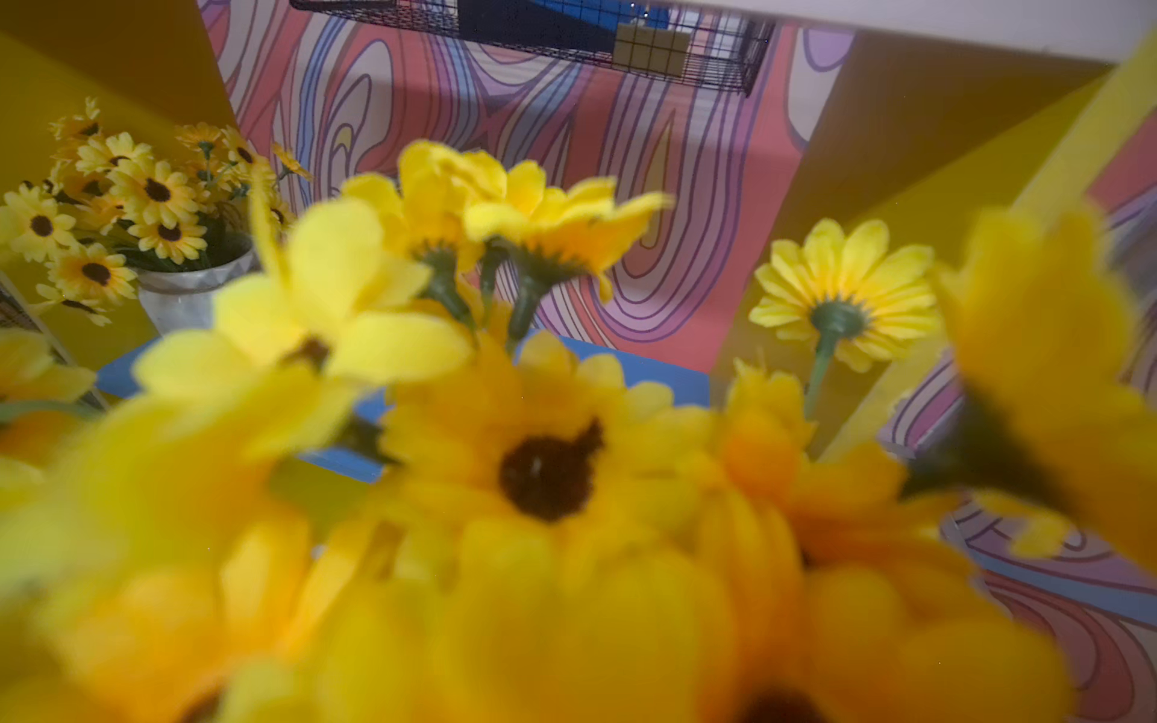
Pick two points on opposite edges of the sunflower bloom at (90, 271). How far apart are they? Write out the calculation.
Actual span ≈ 3.5 cm
Opposite edges: (90, 299), (92, 243)
Span in the image = √((92 − 90)² + (299 − 243)²) = 56 px
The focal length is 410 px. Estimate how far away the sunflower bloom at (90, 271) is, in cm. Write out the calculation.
Depth = focal length × actual span / span in the image = 410 × 3.5 / 56 = 25.6 cm
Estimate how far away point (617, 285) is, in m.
0.597
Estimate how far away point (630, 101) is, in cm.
47.1
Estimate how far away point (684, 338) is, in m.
0.608
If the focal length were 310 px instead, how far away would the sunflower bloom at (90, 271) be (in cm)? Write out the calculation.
Depth = focal length × actual span / span in the image = 310 × 3.5 / 56 = 19.4 cm
